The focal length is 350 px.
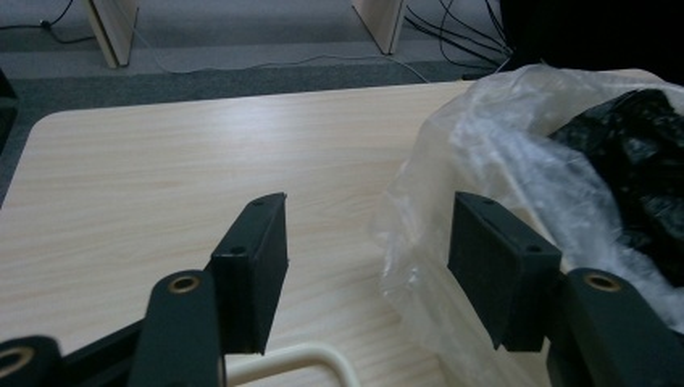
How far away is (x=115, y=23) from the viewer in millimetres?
1375

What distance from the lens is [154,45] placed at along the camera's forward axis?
155.0cm

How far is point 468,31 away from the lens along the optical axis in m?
1.957

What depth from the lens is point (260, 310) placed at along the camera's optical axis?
0.076 meters

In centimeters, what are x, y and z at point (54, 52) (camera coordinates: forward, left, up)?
(143.4, 118.8, 58.9)

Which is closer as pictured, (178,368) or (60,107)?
(178,368)

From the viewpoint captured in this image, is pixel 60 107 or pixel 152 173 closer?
pixel 152 173

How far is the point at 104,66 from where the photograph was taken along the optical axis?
1414 millimetres

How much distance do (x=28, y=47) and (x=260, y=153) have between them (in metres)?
1.727

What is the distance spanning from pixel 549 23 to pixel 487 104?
1.459 metres

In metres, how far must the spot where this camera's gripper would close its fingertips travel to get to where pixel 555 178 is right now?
0.085

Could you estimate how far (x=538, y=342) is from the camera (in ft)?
0.236

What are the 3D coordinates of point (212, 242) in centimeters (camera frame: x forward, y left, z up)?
(27.0, 10.0, -3.7)

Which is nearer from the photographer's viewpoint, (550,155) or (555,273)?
(555,273)

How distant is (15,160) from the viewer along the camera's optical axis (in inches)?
42.16

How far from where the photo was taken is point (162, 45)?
5.113ft

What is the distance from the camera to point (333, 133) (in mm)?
365

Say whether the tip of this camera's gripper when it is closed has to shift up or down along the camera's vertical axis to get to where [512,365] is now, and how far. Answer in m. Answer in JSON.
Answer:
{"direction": "down", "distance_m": 0.074}

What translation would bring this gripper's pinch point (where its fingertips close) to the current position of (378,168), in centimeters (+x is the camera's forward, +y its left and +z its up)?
(22.7, -2.6, 3.3)

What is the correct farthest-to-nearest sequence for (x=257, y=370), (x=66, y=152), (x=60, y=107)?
(x=60, y=107), (x=66, y=152), (x=257, y=370)

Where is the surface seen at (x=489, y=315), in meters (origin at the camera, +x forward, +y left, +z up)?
(0.079, -0.034, -0.028)

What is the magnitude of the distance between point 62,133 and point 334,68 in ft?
4.570

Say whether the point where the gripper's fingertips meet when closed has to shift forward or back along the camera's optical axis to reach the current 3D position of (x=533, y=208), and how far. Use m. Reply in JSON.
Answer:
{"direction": "forward", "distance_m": 0.021}

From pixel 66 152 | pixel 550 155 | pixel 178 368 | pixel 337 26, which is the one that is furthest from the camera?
pixel 337 26

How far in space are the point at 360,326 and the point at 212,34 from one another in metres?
1.781

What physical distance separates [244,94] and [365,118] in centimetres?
115.0

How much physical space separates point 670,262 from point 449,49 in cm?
189.8
